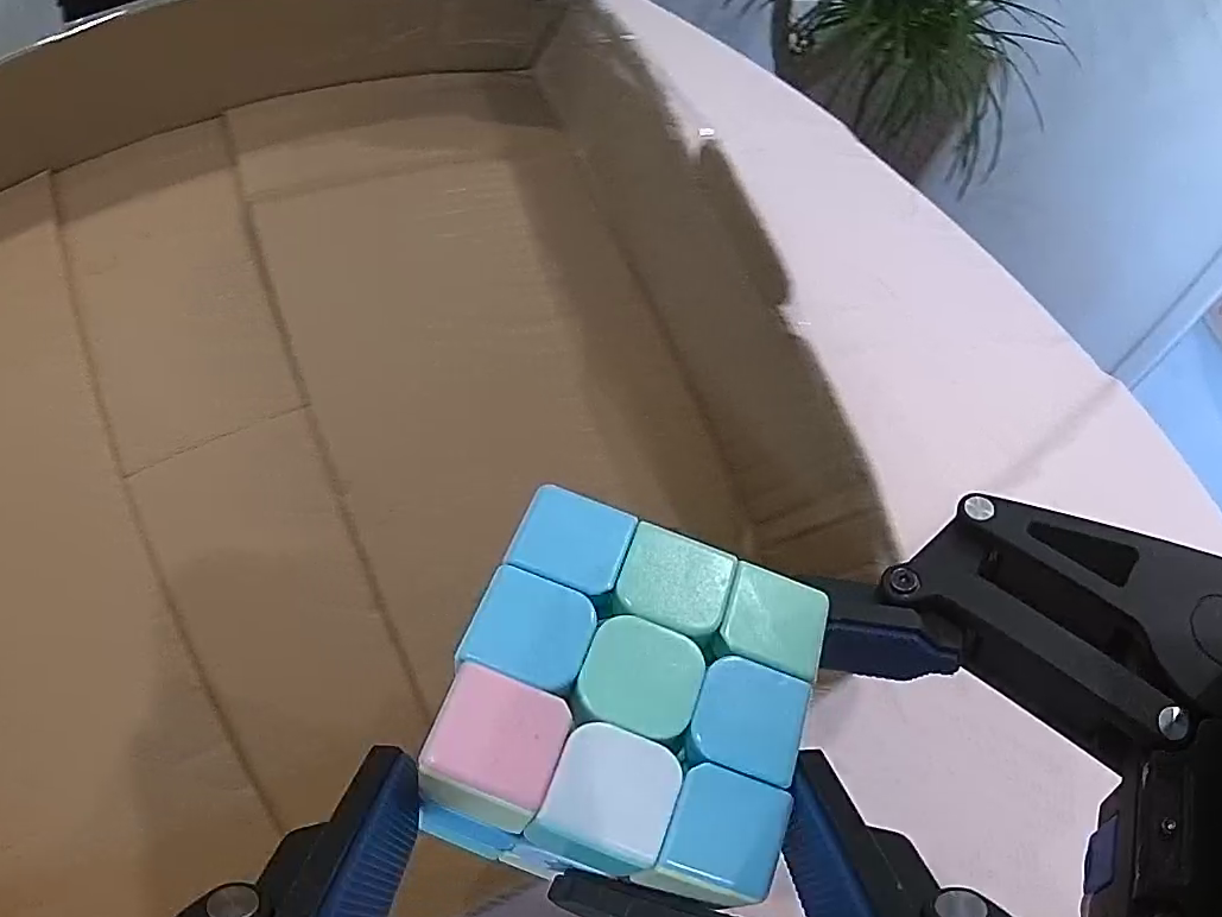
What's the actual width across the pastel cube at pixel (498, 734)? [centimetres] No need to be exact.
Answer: 2 cm
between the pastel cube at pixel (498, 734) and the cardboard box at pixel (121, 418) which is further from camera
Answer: the cardboard box
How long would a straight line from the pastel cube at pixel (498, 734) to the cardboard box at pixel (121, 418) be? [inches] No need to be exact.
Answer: 10 in
